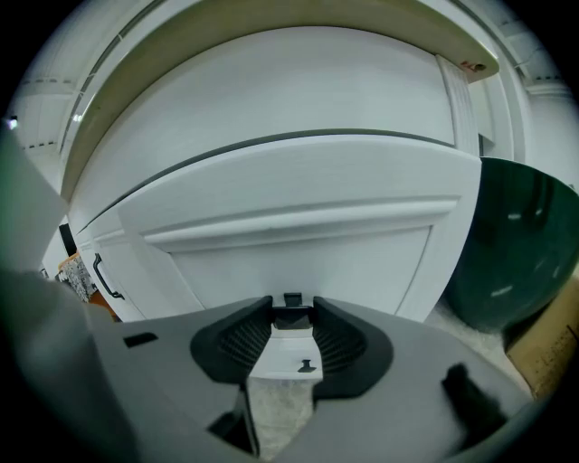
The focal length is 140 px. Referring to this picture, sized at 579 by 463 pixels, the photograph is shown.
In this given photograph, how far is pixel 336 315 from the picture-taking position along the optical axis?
0.250 ft

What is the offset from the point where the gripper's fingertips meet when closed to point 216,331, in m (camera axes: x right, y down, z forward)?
(-0.029, -0.005, -0.054)

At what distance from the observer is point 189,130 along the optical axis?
69mm

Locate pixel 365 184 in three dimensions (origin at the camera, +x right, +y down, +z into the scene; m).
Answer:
(0.047, -0.029, 0.076)

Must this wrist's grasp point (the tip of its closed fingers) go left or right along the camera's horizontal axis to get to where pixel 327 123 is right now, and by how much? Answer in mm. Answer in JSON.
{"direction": "right", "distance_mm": 29}

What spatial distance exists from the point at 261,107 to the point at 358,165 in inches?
2.71

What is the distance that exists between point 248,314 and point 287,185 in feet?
0.280

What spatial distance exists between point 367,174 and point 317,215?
4.1 cm

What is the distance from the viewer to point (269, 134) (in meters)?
0.072

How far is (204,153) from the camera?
0.250 ft

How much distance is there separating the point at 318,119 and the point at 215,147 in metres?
0.067

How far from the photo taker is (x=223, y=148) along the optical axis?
78mm

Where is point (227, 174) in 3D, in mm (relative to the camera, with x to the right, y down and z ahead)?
(-41, -37, 79)

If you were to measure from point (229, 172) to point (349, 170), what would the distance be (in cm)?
7.5

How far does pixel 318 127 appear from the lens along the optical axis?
6.9 cm

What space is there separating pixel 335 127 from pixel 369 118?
0.079 feet

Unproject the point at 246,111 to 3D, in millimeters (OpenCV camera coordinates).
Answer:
(-27, -73, 66)

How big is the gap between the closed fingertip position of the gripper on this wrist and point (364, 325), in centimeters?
6.6

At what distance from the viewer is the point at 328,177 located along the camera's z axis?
77 mm

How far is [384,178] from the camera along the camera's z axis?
7.4cm

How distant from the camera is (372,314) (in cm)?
7.0
